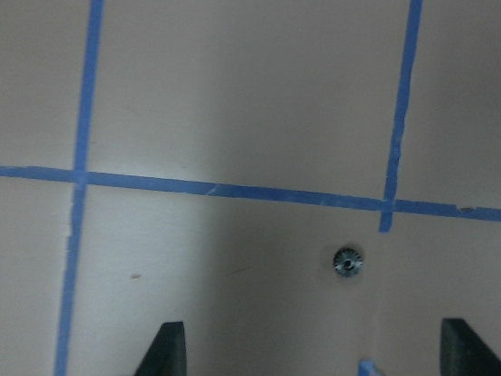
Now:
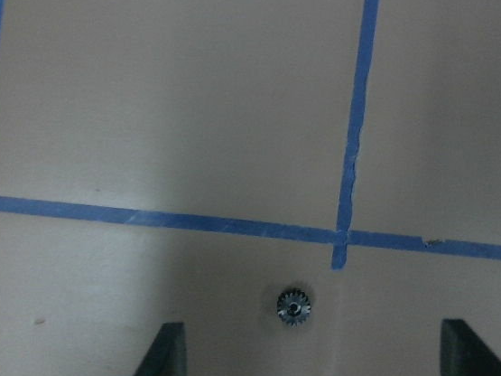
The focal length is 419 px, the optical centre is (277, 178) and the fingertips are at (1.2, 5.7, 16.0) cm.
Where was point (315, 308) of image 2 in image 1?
[365, 264]
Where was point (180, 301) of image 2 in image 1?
[251, 259]
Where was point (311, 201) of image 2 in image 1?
[362, 174]
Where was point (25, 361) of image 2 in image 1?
[123, 310]
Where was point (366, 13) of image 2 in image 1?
[411, 14]
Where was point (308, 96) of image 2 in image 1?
[359, 86]
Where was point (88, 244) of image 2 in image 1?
[175, 212]
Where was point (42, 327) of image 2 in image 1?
[138, 281]
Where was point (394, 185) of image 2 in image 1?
[434, 161]
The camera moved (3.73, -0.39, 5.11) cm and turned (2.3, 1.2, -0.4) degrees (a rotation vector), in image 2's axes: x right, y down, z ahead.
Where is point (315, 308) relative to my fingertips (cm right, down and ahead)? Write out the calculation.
Same point in image 1: (365, 264)
Lens distortion: small
With the camera's turn undone = (365, 264) rotated by (-2.3, -1.2, 0.4) degrees = (356, 282)
Shift in x = 356 - 315 = 41 px
Pixels from centre = 356 - 277 = 79 px
Depth = (focal length × move right - pixels from centre × move ahead) / shift = (419 × 3.73 - 79 × 5.11) / 41 = (1562.87 - 403.69) / 41 = 1159.18 / 41 = 28.3 cm
Right of the camera = (x - centre x) × depth / focal length = (315 - 277) × 28.3 / 419 = 2.6 cm
Down from the camera = (y - centre y) × depth / focal length = (308 - 178) × 28.3 / 419 = 8.8 cm
From the fingertips = (right, down, depth) - fingertips = (2.6, 8.8, 28.3) - (1.2, 5.7, 16.0) = (1.4, 3.1, 12.3) cm
Between the fingers? no
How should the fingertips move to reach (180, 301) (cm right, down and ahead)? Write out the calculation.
Same point in image 1: (251, 259)
Lens distortion: small
With the camera's turn undone = (251, 259) rotated by (-2.3, -1.2, 0.4) degrees = (241, 277)
Shift in x = 241 - 180 = 61 px
Pixels from centre = 241 - 277 = -36 px
Depth = (focal length × move right - pixels from centre × move ahead) / shift = (419 × 3.73 - (-36) × 5.11) / 61 = (1562.87 - (-183.96)) / 61 = 1746.83 / 61 = 28.6 cm
Right of the camera = (x - centre x) × depth / focal length = (180 - 277) × 28.6 / 419 = -6.6 cm
Down from the camera = (y - centre y) × depth / focal length = (301 - 178) × 28.6 / 419 = 8.4 cm
From the fingertips = (right, down, depth) - fingertips = (-6.6, 8.4, 28.6) - (1.2, 5.7, 16.0) = (-7.8, 2.7, 12.6) cm
Between the fingers? no
